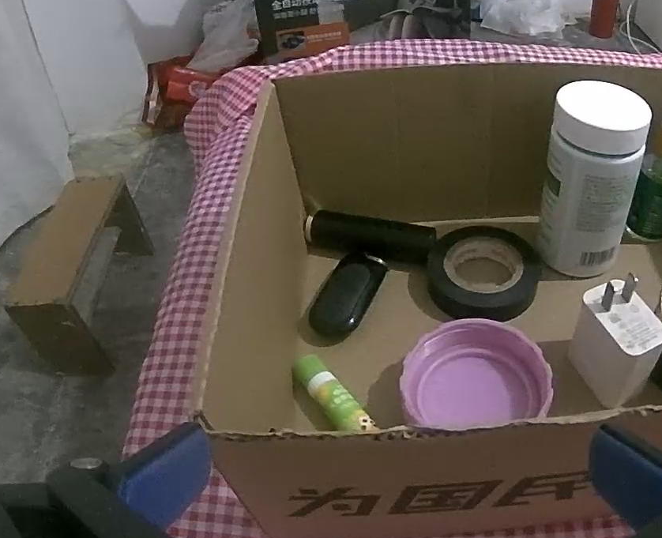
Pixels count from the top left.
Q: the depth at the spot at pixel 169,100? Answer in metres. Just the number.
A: 1.344
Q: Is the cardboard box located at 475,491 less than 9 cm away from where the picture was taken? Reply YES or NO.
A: NO
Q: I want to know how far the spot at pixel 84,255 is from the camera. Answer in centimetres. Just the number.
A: 88.3
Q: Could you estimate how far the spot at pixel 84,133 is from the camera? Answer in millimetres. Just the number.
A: 1482
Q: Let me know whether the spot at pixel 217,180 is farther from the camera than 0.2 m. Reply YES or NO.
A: YES
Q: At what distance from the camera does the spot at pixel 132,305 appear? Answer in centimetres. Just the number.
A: 104.2
